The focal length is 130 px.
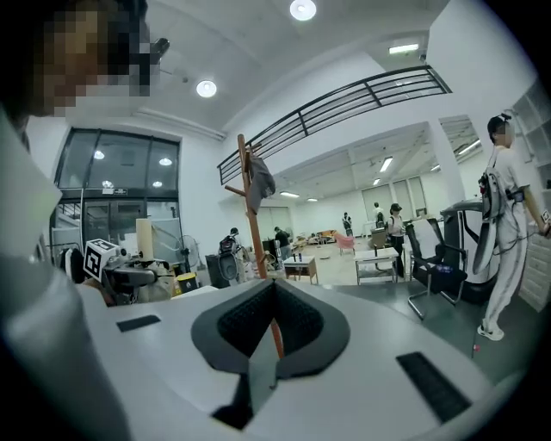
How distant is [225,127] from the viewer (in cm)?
377.4

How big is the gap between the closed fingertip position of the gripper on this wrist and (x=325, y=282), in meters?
3.049

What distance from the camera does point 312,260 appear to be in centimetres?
252.5

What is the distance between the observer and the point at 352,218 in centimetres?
607.7

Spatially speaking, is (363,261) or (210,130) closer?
(363,261)

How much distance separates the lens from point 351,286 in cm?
187.4

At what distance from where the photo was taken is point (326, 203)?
262.11 inches

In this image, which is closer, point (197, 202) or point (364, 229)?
point (197, 202)

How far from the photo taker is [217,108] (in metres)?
3.006

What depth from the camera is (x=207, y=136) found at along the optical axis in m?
3.857

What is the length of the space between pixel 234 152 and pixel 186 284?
3577 millimetres

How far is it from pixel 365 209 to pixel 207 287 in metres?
7.056

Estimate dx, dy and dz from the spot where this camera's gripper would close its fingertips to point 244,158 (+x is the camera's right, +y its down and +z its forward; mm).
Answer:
(-122, -281, 382)

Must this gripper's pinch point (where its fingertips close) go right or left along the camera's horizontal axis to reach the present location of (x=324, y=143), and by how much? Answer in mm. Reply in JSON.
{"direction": "right", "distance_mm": 829}

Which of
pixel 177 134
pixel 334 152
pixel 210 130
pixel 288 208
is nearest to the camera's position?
pixel 334 152

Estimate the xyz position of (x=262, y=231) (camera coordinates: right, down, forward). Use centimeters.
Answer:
(-62.2, 65.4, 538.5)

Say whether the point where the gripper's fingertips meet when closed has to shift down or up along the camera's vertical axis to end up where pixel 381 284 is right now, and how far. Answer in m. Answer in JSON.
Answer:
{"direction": "down", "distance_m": 1.063}

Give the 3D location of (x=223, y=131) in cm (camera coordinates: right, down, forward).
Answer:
(-190.0, -299.5, 393.9)

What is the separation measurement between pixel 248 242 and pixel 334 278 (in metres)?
3.095

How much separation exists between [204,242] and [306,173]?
3434 mm

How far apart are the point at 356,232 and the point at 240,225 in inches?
221.66

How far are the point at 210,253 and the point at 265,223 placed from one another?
2.756m

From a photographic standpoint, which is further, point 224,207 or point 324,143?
point 224,207

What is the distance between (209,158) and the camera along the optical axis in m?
3.862

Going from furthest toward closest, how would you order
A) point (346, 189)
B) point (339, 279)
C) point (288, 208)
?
point (288, 208), point (346, 189), point (339, 279)

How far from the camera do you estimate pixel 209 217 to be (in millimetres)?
3610

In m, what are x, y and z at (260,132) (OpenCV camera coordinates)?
(-0.429, -2.168, 3.016)
